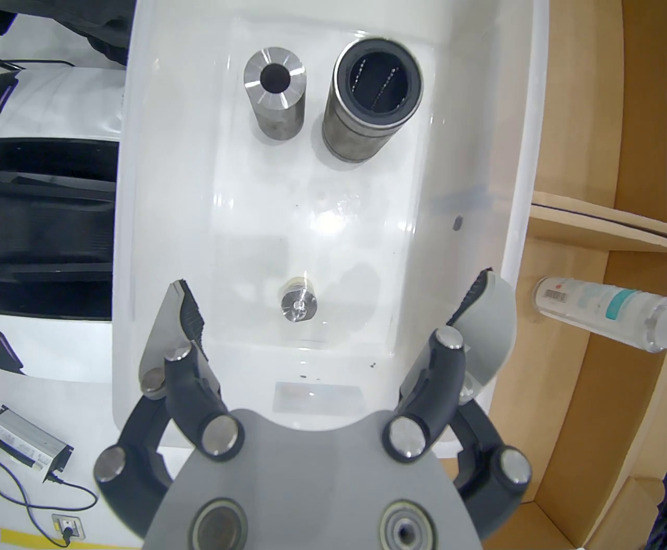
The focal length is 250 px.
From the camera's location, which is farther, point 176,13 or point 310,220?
point 310,220

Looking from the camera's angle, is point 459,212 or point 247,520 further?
point 459,212

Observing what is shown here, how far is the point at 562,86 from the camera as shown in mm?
210

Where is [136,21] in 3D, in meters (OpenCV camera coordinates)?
(-0.080, -0.103, 0.094)

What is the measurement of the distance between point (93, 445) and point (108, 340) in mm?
495

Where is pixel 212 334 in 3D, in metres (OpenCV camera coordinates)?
(-0.099, 0.060, 0.215)

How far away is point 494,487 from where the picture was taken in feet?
0.200

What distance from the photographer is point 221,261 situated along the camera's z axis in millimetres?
207

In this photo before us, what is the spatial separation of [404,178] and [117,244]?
7.93 inches

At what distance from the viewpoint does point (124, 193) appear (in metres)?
0.103

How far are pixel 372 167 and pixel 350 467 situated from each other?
204 millimetres

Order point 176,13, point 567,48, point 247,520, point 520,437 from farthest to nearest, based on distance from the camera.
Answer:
point 520,437
point 567,48
point 176,13
point 247,520

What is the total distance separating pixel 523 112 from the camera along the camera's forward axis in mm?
118

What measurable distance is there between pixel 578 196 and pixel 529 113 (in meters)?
0.180

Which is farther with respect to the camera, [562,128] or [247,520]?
[562,128]

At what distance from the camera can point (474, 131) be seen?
155 mm

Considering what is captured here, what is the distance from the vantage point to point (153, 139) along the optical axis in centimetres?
11.6

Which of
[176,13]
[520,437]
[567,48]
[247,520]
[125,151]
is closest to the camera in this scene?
[247,520]

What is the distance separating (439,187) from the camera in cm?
19.1

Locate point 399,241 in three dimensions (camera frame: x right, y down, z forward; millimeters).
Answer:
(64, -20, 219)

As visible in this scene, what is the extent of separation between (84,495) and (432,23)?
1.270 meters

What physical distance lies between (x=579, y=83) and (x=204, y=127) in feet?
1.135

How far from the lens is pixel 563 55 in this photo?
0.675ft
